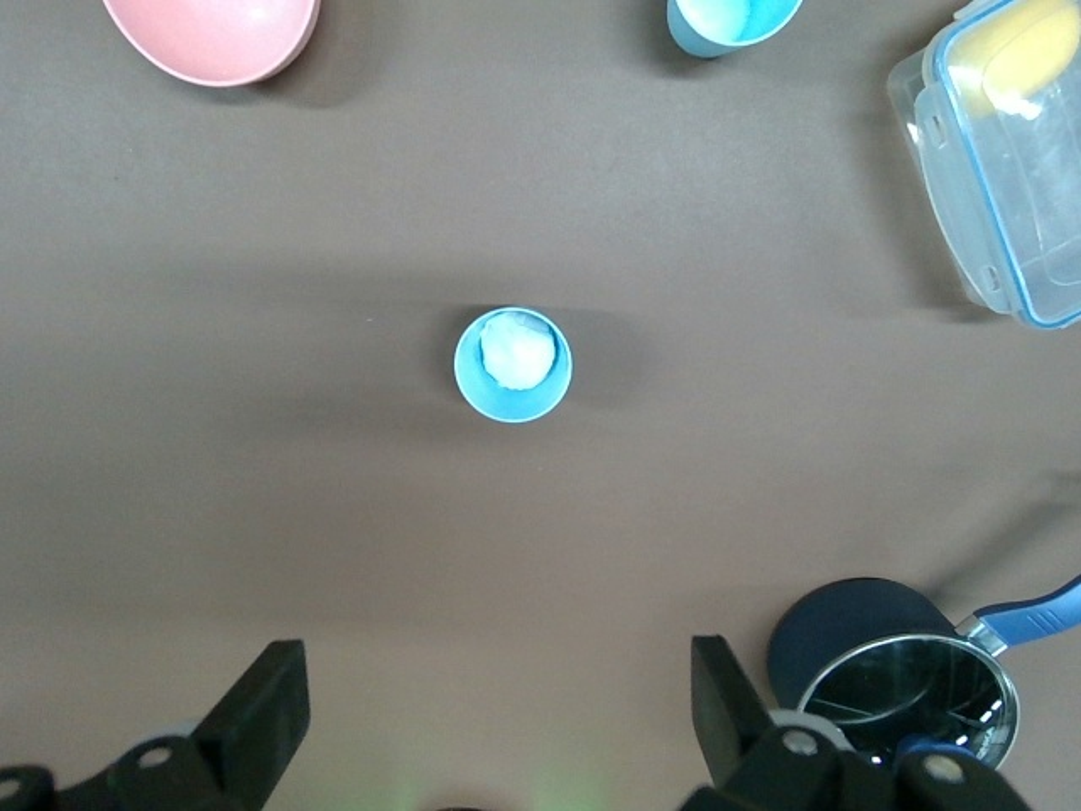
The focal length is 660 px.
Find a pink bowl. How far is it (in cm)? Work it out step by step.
Location: (215, 43)
Opposite edges: (132, 43), (306, 43)
Size in the image = 306 − 132 = 174 px
Physical size ≈ 11.1 cm
Distance from the camera = focal length × physical size / size in the image = 660 × 11.1 / 174 = 42.1 cm
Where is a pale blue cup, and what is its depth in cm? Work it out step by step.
Location: (500, 404)
Opposite edges: (455, 364), (571, 364)
Size in the image = 571 − 455 = 116 px
Physical size ≈ 8.4 cm
Distance from the camera = focal length × physical size / size in the image = 660 × 8.4 / 116 = 47.8 cm
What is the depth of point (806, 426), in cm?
51.5
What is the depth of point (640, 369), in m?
0.51
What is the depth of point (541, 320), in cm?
48.9
